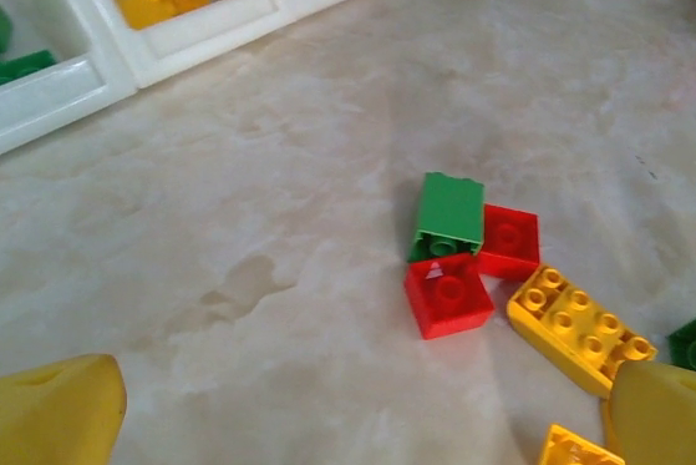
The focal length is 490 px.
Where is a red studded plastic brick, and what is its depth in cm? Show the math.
Position in the image: (450, 299)
Edge pixels: (436, 259), (460, 330)
Apparent span = √((460 - 436)² + (330 - 259)²) = 75 px
Real span ≈ 3.4 cm
Distance = focal length · real span / apparent span = 490 · 3.4 / 75 = 22.2 cm
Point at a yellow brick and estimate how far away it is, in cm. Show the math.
Position in the image: (583, 338)
Edge pixels: (553, 361), (600, 306)
Apparent span = √((600 - 553)² + (361 - 306)²) = 72 px
Real span ≈ 3.5 cm
Distance = focal length · real span / apparent span = 490 · 3.5 / 72 = 23.8 cm
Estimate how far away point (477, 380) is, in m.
0.23
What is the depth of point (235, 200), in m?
0.27
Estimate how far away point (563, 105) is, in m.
0.35
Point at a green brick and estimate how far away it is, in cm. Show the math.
Position in the image: (450, 228)
Edge pixels: (417, 215), (481, 228)
Apparent span = √((481 - 417)² + (228 - 215)²) = 65 px
Real span ≈ 3.2 cm
Distance = focal length · real span / apparent span = 490 · 3.2 / 65 = 24.1 cm
